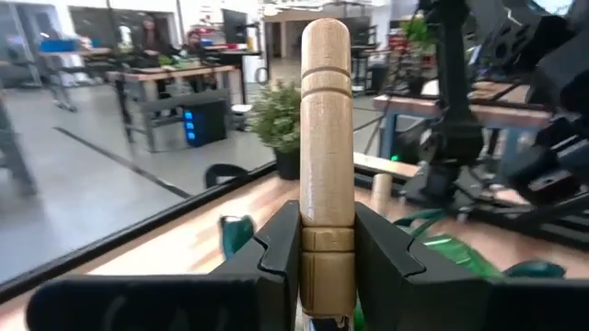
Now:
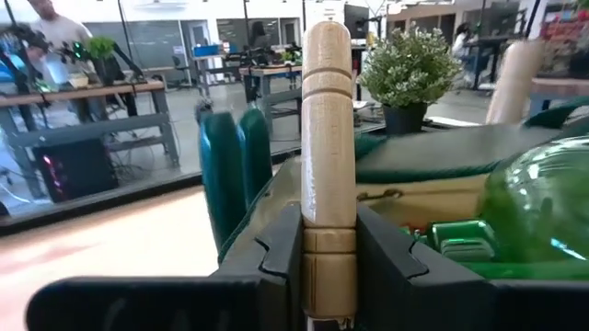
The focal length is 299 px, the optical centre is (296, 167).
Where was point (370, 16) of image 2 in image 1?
[249, 22]
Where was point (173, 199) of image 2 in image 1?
hidden
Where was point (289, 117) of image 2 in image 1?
[171, 125]
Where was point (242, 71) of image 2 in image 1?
[111, 75]
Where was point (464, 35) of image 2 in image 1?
hidden
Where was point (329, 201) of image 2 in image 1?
moved
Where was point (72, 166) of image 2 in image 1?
out of view
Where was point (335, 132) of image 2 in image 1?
moved
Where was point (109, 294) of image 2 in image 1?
on the gripper
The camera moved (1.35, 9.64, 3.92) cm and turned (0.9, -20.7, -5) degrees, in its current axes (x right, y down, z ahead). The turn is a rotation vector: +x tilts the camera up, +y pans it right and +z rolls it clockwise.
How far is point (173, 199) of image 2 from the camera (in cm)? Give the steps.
Match in image 1: hidden, so can't triangulate
Estimated depth ≈ 43.9 cm
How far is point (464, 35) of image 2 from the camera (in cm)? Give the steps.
Match in image 1: hidden, so can't triangulate
Estimated depth ≈ 426.6 cm
